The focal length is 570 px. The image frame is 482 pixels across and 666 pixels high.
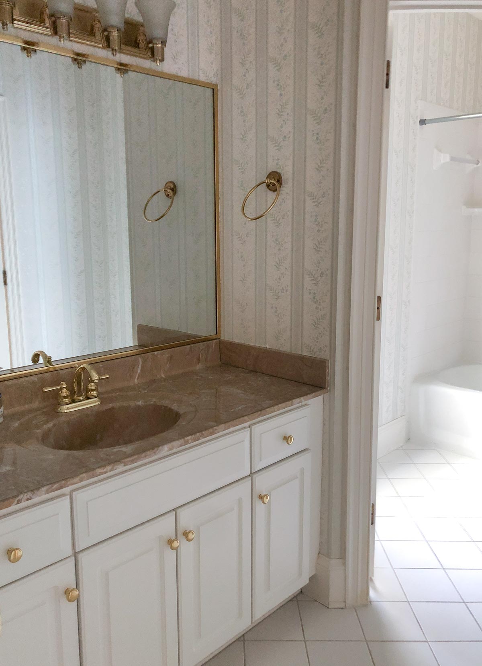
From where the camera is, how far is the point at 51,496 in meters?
1.25

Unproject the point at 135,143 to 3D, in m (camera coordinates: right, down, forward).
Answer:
(-0.36, -0.65, 1.98)

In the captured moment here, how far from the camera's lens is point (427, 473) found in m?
3.18

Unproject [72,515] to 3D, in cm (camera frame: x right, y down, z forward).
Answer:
(-38, 41, 129)

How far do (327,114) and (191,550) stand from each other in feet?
4.59

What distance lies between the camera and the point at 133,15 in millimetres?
1900

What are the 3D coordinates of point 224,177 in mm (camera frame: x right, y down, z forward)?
(-63, -599, 2217)

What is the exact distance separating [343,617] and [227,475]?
788 millimetres

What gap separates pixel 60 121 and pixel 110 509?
1161 mm

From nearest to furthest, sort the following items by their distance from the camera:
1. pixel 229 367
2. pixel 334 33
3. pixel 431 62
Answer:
pixel 334 33, pixel 229 367, pixel 431 62

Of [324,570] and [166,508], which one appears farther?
[324,570]

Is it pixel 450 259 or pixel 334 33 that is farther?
pixel 450 259

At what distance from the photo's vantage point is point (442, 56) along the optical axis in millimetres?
3375

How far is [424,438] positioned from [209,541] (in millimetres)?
2308

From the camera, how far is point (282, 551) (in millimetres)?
1899

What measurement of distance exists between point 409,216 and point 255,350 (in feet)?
5.43

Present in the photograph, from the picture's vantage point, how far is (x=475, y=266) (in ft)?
13.3

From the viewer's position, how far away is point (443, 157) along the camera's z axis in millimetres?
3486

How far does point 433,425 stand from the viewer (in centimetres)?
351

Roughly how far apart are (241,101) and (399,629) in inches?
76.5

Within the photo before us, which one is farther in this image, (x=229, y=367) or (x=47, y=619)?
(x=229, y=367)

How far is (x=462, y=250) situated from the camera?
3.96 m

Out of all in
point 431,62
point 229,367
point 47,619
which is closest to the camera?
point 47,619
